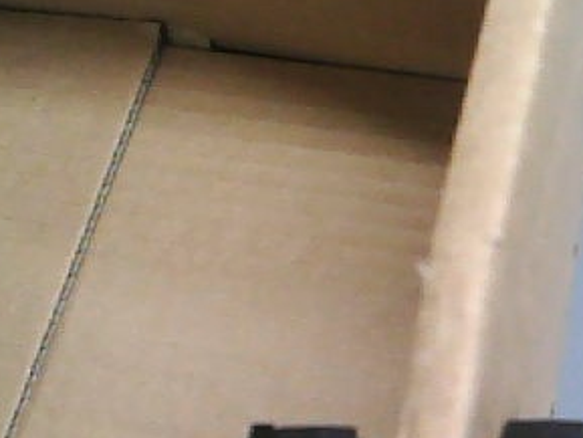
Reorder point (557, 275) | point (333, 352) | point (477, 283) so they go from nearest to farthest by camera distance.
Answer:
point (477, 283)
point (557, 275)
point (333, 352)

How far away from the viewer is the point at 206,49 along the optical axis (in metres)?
0.340

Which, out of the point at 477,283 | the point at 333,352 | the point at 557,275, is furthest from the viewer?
the point at 333,352

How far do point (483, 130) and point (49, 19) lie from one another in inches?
11.16

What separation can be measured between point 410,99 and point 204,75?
2.72 inches

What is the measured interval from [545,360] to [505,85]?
0.066 m

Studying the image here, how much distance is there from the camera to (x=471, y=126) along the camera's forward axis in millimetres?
101

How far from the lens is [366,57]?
1.038 ft

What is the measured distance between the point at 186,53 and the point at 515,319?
0.821ft

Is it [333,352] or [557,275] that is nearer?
[557,275]

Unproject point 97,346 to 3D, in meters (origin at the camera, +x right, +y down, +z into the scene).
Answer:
(-0.059, 0.039, 0.316)

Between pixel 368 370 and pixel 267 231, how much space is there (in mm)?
55

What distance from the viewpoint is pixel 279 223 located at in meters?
0.321

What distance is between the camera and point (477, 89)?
103mm

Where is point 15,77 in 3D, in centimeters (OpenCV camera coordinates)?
(-9.4, -4.9, 36.1)

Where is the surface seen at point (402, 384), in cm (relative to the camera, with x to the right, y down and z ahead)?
(3.4, 5.1, 30.2)

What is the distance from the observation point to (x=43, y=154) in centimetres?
35.2

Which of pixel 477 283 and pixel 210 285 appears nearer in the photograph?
pixel 477 283

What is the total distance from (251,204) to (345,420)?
7.6 cm

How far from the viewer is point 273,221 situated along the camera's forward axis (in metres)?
0.322

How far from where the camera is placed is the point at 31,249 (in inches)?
13.34

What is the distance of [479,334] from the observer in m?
0.093

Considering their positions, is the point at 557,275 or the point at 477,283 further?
the point at 557,275
